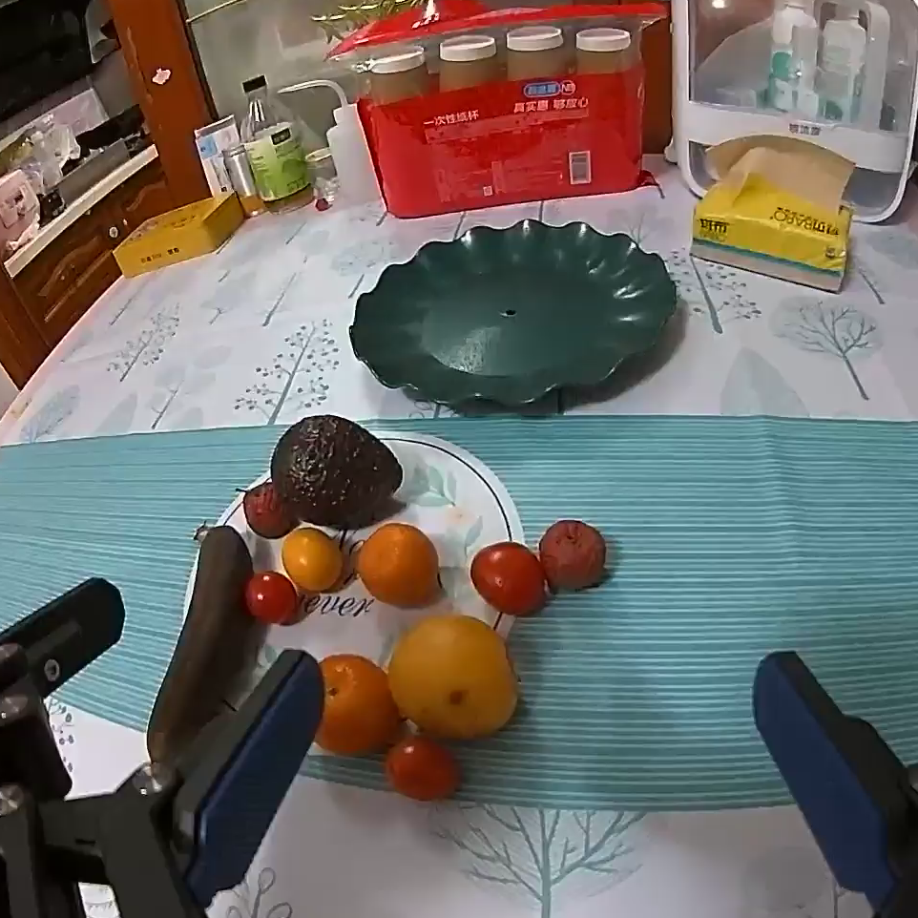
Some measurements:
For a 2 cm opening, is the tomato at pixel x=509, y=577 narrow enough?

no

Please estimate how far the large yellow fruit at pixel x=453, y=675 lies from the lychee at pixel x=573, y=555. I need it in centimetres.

Roughly 8.2 cm in a straight line.

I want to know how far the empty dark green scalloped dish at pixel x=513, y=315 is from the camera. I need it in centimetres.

42.5 cm from the camera.

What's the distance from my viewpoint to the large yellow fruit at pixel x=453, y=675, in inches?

Its depth is about 8.4 in.

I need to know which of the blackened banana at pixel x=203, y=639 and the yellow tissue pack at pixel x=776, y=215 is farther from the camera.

The more distant is the yellow tissue pack.

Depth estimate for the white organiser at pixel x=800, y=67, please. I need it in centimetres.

Approximately 44.6 cm.

